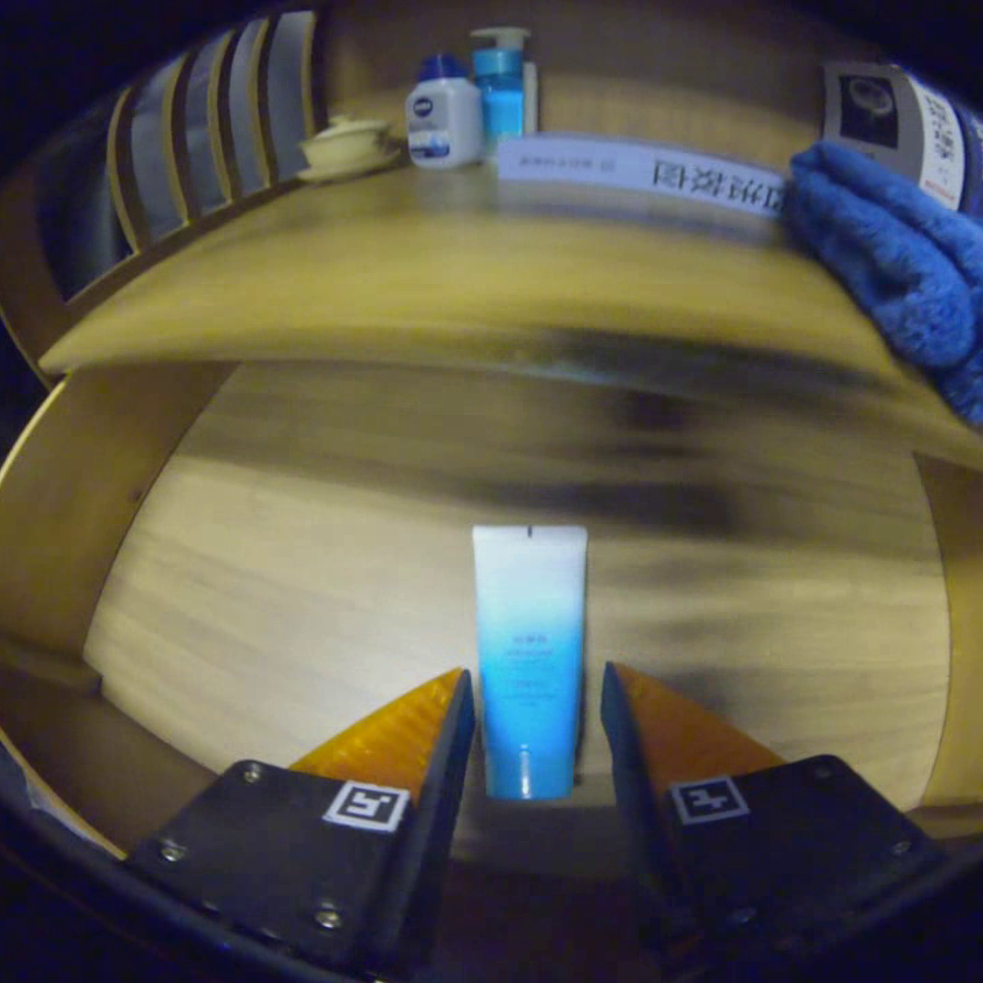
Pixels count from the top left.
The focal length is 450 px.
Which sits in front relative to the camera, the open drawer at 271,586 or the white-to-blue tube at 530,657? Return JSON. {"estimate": "white-to-blue tube"}
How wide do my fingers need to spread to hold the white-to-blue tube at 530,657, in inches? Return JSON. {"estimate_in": 1.3}
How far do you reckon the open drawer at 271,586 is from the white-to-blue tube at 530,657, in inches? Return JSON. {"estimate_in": 4.7}
